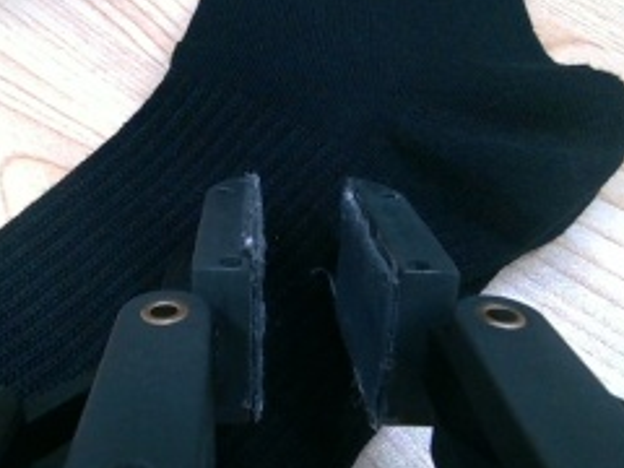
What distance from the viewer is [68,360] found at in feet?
0.299

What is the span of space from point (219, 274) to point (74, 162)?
71mm

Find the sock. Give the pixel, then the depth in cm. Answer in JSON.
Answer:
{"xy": [380, 63], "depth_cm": 13.1}

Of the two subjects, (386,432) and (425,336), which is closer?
(425,336)

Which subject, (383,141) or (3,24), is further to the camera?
(3,24)

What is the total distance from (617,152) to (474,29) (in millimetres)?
44

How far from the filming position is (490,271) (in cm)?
10.5

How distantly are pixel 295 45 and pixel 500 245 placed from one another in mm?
65

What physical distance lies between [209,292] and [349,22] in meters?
0.094

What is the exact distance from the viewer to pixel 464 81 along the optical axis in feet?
0.419

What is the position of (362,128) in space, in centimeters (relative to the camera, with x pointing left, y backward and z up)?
(-1.0, -11.9, 2.2)

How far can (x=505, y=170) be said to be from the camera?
0.110 meters

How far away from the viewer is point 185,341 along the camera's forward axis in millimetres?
63

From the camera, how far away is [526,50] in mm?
140

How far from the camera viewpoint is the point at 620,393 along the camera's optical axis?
111 mm

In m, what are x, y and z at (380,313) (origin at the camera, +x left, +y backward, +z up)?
(-0.009, -0.074, -0.010)

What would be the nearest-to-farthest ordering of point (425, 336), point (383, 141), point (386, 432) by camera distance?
point (425, 336) → point (386, 432) → point (383, 141)

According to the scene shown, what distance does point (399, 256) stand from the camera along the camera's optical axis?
7.3 cm
